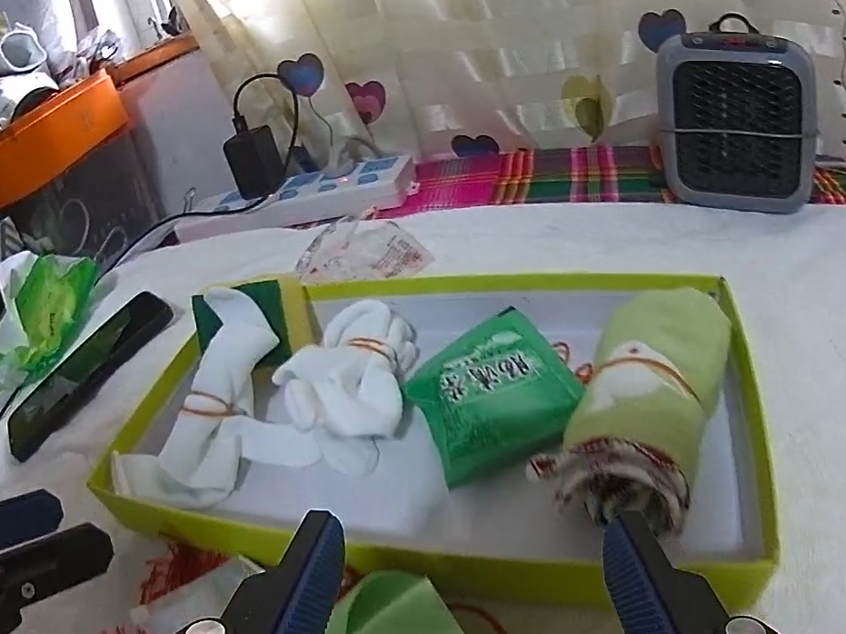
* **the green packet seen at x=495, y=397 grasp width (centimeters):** 6.2
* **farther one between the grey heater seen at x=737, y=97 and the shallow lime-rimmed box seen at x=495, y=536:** grey heater
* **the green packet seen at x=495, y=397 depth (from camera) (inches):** 8.5
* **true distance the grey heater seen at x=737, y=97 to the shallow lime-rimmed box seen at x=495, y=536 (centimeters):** 31.5
